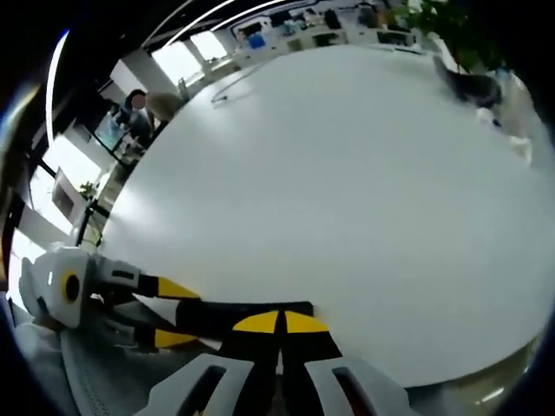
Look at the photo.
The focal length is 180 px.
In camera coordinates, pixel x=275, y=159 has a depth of 0.234 metres.
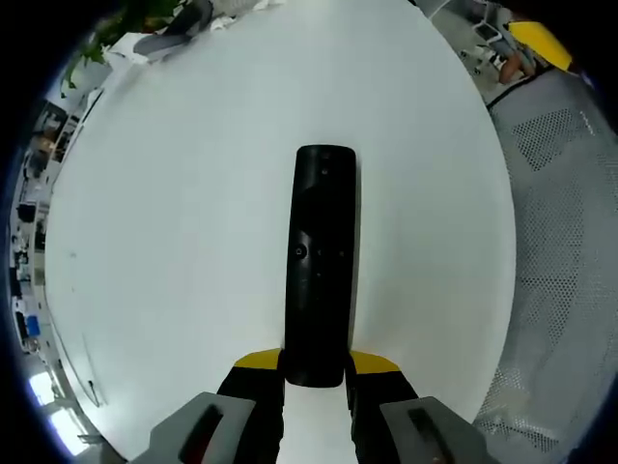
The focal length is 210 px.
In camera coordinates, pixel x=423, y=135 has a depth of 0.126 metres.
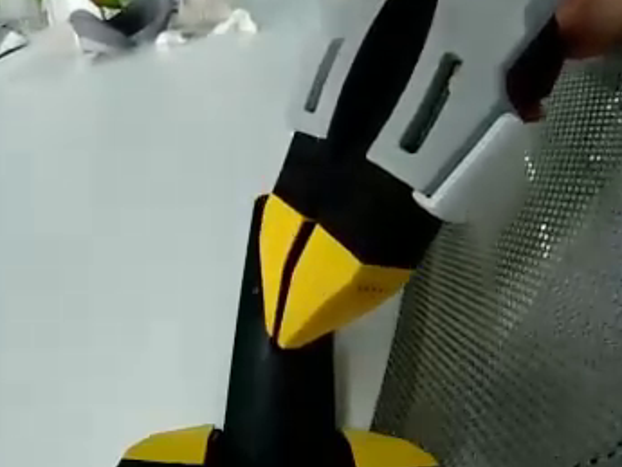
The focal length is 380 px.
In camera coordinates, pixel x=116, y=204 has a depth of 0.215 metres.
